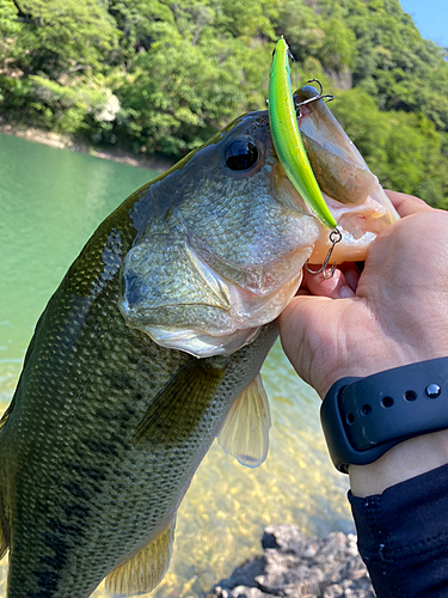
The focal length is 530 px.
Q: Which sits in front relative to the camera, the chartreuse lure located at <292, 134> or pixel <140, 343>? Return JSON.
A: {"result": "chartreuse lure located at <292, 134>"}
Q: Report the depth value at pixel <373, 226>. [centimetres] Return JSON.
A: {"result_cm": 34.5}
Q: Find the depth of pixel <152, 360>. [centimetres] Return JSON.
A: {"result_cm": 34.3}
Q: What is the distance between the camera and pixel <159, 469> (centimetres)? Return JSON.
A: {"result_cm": 36.5}
